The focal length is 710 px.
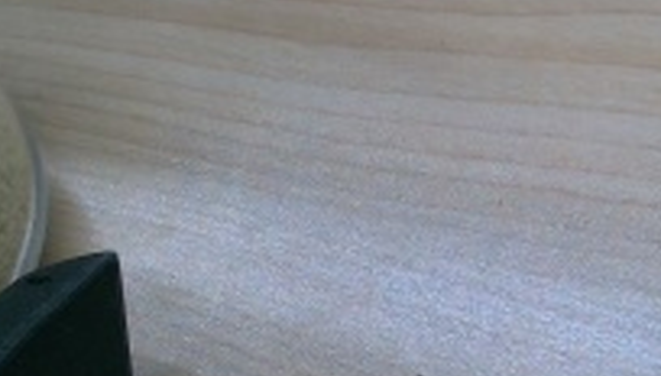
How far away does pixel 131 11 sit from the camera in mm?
112

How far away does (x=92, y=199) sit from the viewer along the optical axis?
94mm

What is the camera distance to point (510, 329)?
0.268ft

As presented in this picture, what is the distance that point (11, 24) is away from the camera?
11.2 centimetres

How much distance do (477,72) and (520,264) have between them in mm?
31

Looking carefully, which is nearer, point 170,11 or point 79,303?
point 79,303

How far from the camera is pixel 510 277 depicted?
3.36 inches

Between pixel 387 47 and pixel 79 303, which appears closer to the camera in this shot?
pixel 79 303

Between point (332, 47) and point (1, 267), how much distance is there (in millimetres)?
55

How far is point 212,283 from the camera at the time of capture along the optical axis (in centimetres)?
8.7

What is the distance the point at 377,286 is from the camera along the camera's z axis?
8.6cm

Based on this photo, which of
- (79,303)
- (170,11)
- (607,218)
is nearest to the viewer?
(79,303)

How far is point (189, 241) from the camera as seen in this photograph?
0.09 m

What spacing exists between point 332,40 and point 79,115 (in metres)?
0.04

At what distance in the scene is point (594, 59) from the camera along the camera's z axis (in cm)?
10.3

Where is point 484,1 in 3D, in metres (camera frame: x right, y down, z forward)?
(0.024, -0.029, 0.110)

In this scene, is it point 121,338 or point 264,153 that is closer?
point 121,338

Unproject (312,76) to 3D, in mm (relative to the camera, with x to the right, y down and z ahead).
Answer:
(-2, -16, 104)

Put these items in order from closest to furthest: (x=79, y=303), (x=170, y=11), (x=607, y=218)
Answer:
1. (x=79, y=303)
2. (x=607, y=218)
3. (x=170, y=11)

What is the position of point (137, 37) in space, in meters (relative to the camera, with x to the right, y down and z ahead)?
(-0.029, -0.022, 0.109)
